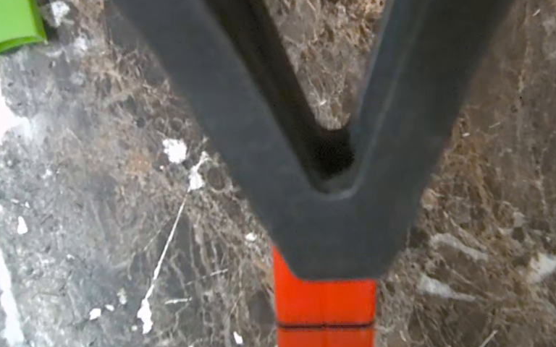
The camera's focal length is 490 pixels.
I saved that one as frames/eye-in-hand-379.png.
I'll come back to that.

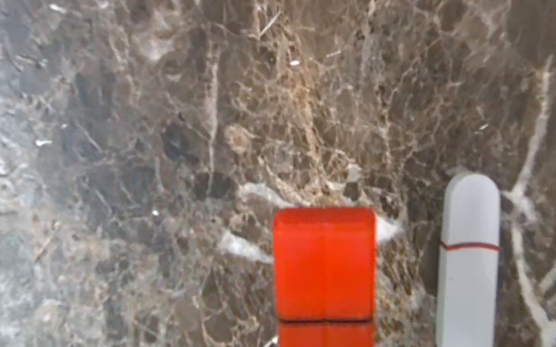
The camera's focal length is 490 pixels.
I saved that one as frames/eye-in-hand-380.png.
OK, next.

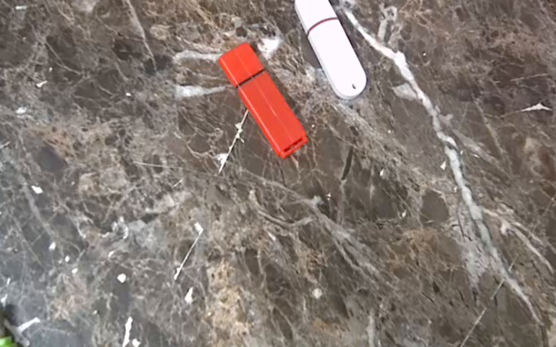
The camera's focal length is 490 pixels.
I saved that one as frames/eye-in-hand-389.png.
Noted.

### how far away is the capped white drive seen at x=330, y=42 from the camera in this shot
Around 24.1 cm.

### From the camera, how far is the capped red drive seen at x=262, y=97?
I'd estimate 23.4 cm.

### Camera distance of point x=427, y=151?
I'd estimate 24.6 cm.

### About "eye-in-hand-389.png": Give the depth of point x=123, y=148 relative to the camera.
The depth is 23.2 cm.

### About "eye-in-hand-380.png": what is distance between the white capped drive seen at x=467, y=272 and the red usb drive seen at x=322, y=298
Estimated: 8.9 cm.

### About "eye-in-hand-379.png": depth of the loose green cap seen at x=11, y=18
About 17.4 cm.

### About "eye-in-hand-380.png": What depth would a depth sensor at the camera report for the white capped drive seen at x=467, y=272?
It's 15.3 cm away.

